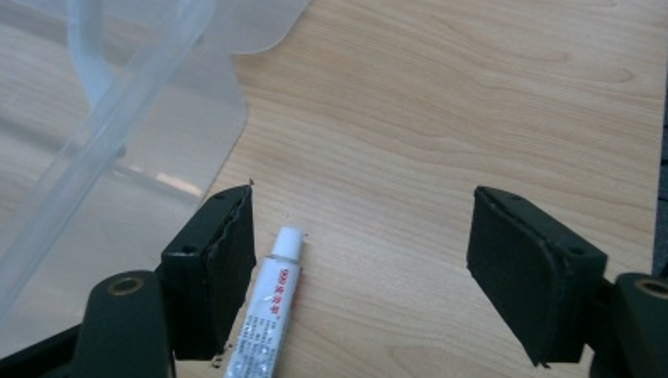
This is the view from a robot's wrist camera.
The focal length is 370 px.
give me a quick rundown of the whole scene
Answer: Two black gripper fingers reach in from the bottom left and bottom right over a light wood-grain surface. A white capped tube with red and dark printing lies near the left finger, partly cut off by the bottom edge. A translucent plastic container fills the upper left, and the right side of the surface is mostly empty.
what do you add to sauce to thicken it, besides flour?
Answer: Cornstarch slurry
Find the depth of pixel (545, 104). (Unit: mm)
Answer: roughly 242 mm
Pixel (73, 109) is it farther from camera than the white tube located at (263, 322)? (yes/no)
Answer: yes
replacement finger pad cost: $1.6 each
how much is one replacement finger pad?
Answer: $1.6
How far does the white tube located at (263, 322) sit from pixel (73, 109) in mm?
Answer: roughly 194 mm
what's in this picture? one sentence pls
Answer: A small white tube with red and dark printing lies between two black gripper fingers, next to a clear plastic container.
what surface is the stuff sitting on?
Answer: It's on a light wood-grain surface.
